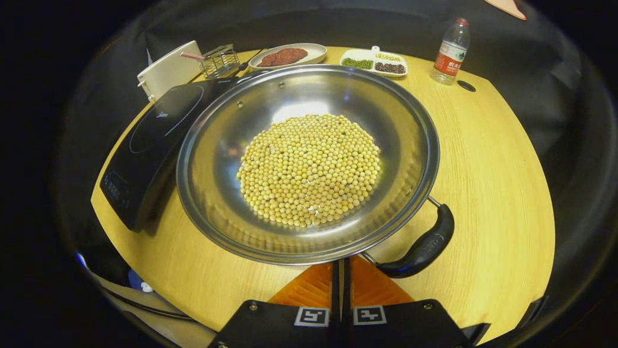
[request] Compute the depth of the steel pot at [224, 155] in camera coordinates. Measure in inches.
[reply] 8.5 in.
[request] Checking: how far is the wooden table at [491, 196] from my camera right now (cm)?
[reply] 16.7 cm.
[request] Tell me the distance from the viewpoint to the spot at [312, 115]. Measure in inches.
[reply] 9.6 in.
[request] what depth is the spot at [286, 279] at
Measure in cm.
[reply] 16.6 cm.
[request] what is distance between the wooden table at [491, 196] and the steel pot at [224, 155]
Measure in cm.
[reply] 35.5 cm.
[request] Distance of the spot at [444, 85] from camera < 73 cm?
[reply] Yes.
